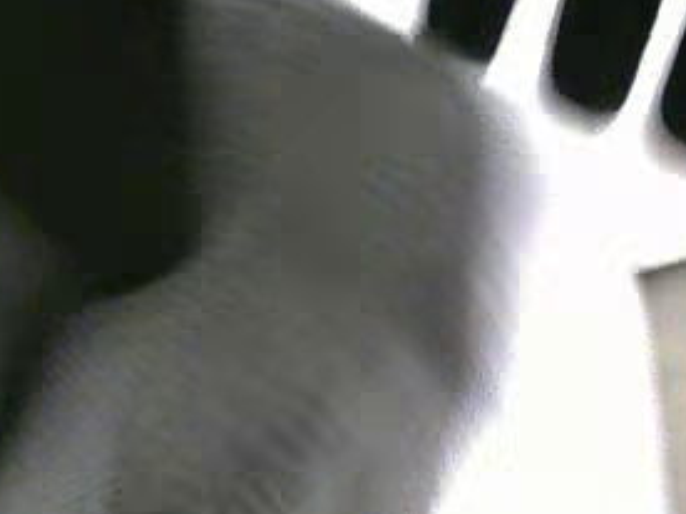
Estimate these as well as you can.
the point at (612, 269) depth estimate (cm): 76
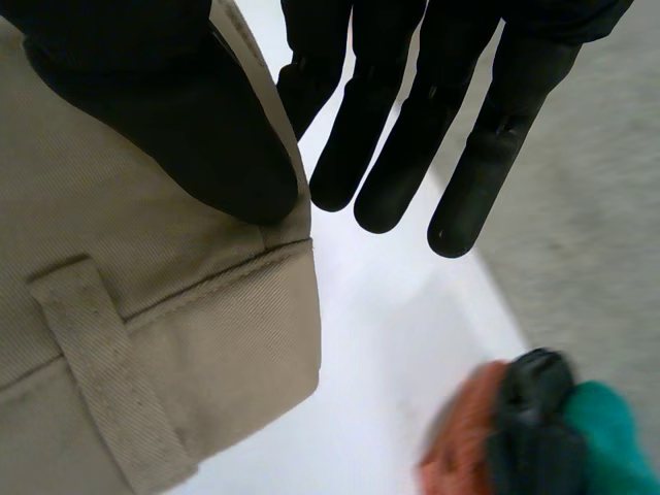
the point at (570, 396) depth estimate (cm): 33
